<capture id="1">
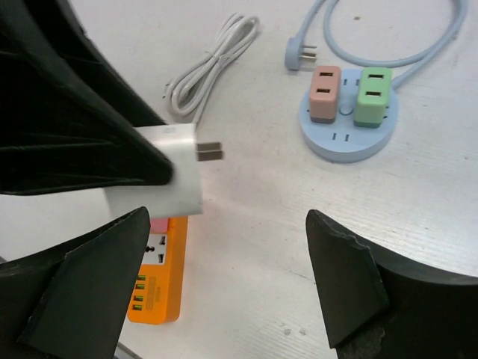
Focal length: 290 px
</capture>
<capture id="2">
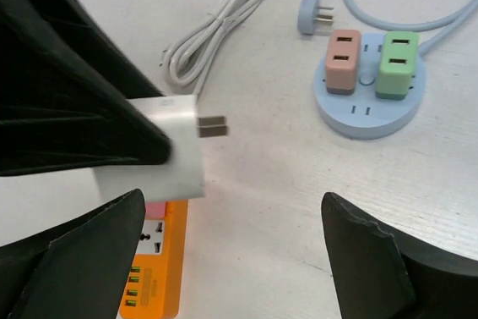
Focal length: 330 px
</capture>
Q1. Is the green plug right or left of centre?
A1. right

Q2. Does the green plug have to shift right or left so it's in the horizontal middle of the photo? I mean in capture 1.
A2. left

